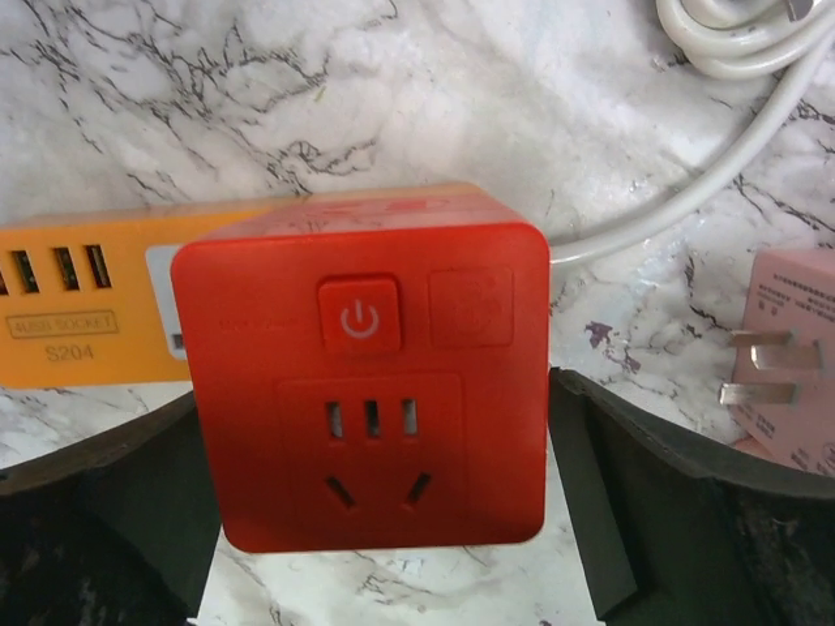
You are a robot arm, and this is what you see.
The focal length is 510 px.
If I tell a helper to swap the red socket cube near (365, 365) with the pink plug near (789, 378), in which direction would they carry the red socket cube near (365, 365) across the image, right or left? right
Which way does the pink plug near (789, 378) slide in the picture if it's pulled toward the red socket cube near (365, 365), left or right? left
